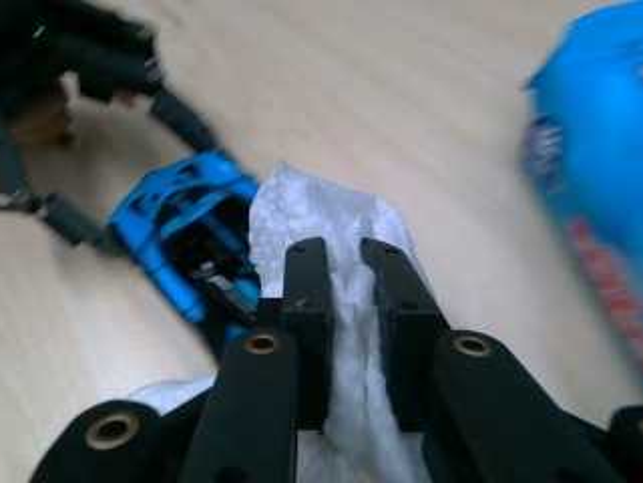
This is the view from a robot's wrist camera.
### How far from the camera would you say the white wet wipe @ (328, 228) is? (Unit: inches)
4.4 inches

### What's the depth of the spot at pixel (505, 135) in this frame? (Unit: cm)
23.2 centimetres

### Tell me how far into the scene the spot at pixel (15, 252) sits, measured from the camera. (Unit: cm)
22.3 centimetres

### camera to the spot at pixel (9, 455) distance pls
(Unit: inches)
6.4 inches

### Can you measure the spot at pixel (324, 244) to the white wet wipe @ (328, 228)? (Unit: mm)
12 millimetres

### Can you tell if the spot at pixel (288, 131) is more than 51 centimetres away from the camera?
no

